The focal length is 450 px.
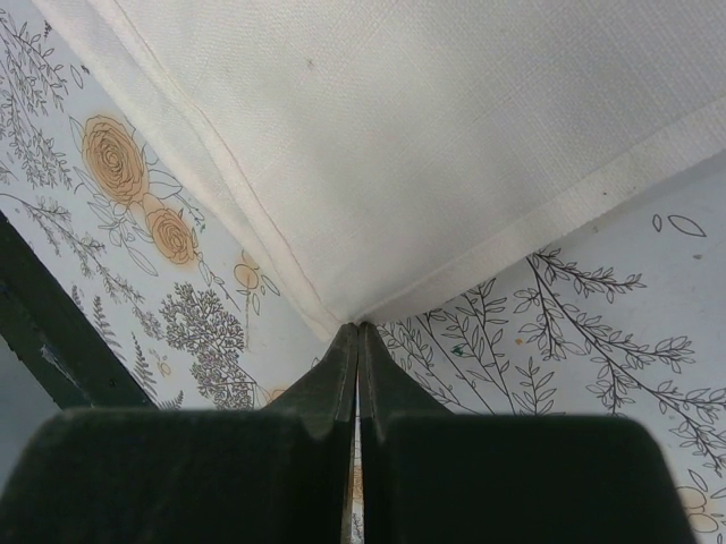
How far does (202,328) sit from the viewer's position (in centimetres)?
21.9

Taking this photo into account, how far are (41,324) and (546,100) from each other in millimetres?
336

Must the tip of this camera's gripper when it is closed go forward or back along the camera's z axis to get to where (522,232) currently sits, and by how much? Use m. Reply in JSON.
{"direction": "back", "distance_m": 0.023}

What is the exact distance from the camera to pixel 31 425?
0.402 metres

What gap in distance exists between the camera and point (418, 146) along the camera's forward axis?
0.427 feet

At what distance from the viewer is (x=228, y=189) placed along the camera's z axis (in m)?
0.169

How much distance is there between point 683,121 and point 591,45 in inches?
1.07

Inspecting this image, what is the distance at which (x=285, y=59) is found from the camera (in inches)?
5.36

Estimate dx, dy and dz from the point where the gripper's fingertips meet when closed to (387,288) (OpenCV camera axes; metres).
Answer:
(0.010, -0.015, 0.006)

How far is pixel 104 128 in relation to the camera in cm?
19.0

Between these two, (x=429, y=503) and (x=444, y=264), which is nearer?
(x=429, y=503)

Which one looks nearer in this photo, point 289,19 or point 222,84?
point 289,19

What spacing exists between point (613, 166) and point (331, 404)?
0.295 ft

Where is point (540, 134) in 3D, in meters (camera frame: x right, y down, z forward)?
(0.046, -0.037, 0.114)

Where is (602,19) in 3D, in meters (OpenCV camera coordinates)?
(0.054, -0.058, 0.099)

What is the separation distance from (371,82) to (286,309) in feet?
0.321

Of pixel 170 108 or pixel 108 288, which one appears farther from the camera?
pixel 108 288

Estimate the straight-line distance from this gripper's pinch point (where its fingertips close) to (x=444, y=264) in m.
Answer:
0.036

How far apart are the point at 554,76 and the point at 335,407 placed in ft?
0.305

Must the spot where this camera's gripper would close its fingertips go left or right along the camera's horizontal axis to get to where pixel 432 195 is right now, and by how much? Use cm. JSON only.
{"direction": "right", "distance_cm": 2.2}

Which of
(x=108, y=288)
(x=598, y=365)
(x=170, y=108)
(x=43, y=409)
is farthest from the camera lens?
(x=43, y=409)

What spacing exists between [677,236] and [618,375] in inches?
1.82

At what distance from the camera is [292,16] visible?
0.129 m

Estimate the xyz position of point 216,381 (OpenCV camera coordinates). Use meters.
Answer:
(-0.077, 0.055, 0.233)

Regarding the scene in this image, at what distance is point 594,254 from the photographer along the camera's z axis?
0.402 feet

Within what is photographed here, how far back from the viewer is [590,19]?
0.327 ft

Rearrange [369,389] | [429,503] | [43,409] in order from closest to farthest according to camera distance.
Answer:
[429,503]
[369,389]
[43,409]
